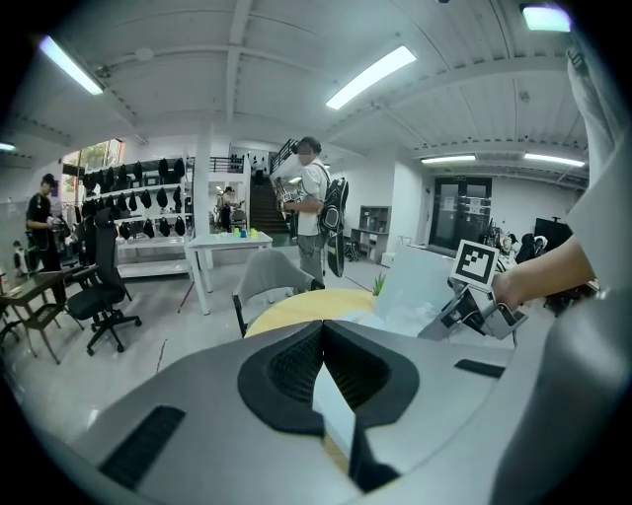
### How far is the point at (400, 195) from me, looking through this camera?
It's about 3.114 meters away.

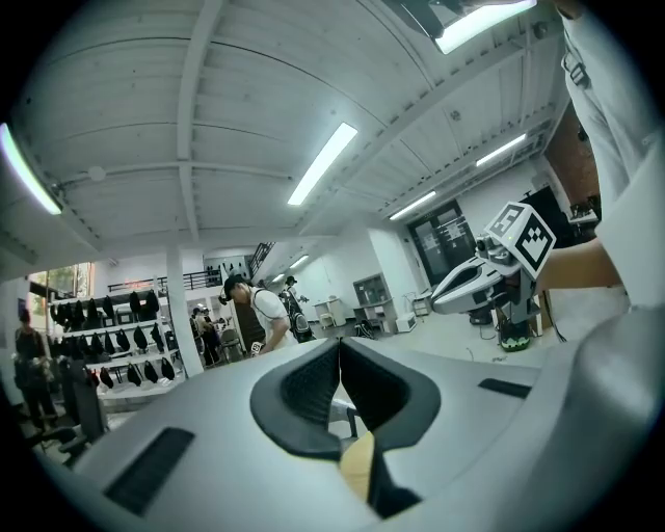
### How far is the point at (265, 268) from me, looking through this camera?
It's about 4.825 meters away.

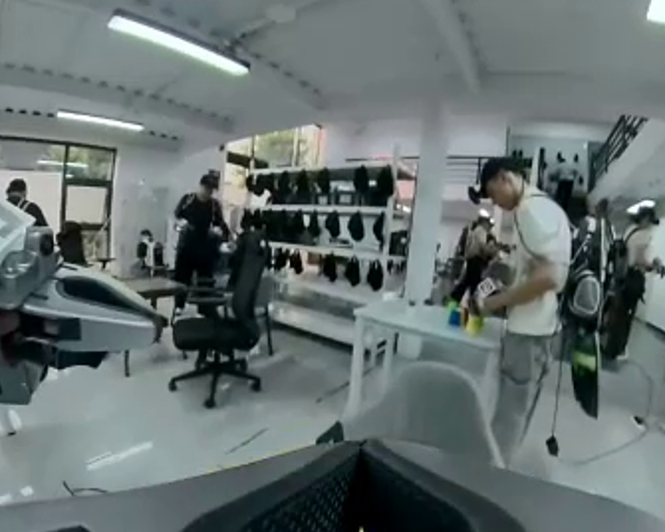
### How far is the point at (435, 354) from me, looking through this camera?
It's about 2.950 meters away.

